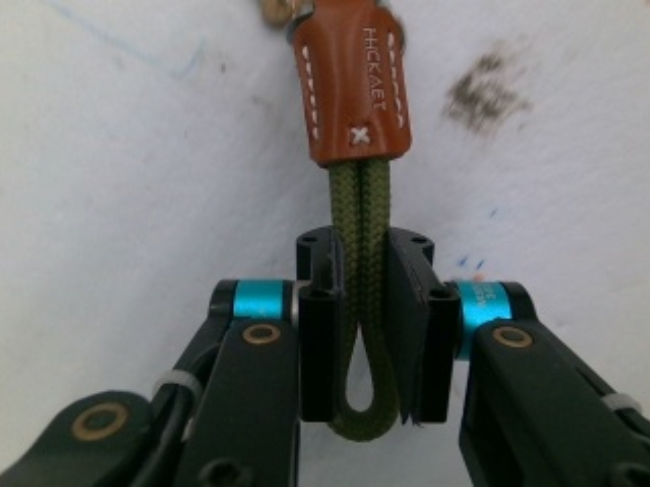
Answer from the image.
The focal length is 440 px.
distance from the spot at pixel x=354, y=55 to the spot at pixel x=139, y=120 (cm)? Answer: Roughly 6.7 cm.
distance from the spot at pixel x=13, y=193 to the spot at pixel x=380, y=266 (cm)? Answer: Roughly 11.3 cm.
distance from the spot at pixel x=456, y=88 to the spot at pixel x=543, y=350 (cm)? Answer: Roughly 8.2 cm.
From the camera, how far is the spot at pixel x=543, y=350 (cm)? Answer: Roughly 6.6 cm.
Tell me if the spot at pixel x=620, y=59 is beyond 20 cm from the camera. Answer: No.
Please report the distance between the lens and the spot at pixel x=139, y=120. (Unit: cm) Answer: Roughly 12.7 cm.
